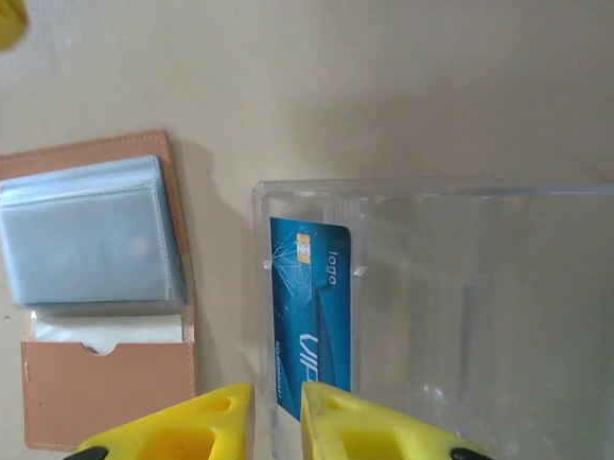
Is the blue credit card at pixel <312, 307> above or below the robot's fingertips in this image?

Above

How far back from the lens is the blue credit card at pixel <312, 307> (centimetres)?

15.3 cm

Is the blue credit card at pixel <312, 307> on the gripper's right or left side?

Right

